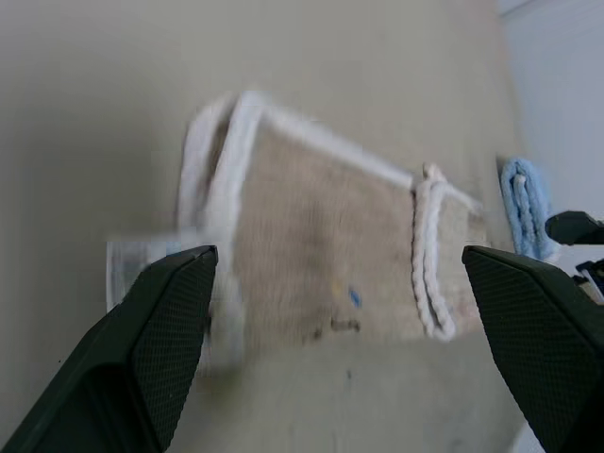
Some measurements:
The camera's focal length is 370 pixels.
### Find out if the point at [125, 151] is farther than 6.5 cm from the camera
yes

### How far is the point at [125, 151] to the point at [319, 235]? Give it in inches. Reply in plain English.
The point at [319, 235] lies at a distance from the point at [125, 151] of about 3.6 in.

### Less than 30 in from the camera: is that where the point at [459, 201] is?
yes

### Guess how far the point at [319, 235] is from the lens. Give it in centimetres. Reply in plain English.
Seen from the camera, the point at [319, 235] lies at a depth of 17.5 cm.

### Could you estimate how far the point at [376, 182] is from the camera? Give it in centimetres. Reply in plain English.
The range from the camera to the point at [376, 182] is 22.5 cm.

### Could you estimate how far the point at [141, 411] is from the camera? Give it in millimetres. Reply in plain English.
The range from the camera to the point at [141, 411] is 62 mm.

